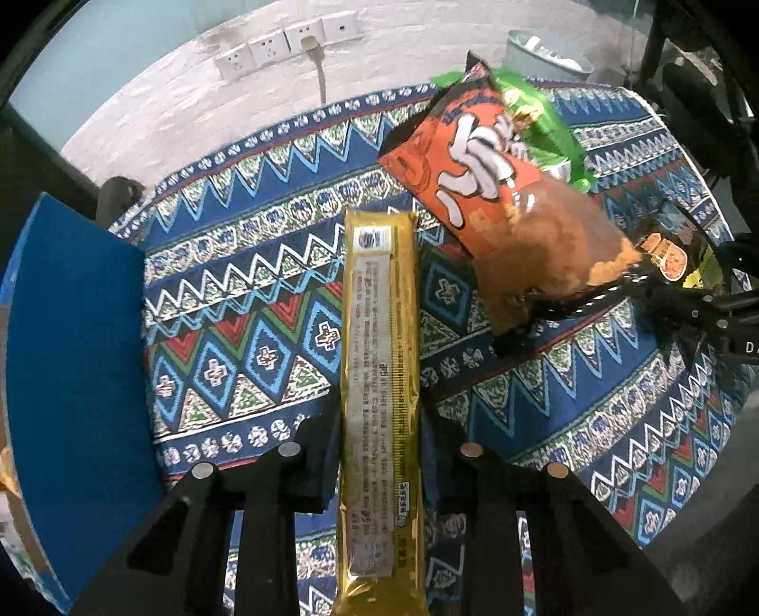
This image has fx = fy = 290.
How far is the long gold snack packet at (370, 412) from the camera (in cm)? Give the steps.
Physical span: about 2.9 cm
Endpoints: (341, 412), (418, 412)
Span in the image = 418 - 341 = 77 px
Distance = focal length * physical span / span in the image = 290 * 2.9 / 77 = 10.9 cm
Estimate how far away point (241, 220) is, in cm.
17.6
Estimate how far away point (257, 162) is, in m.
0.181
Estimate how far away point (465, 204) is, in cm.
13.2
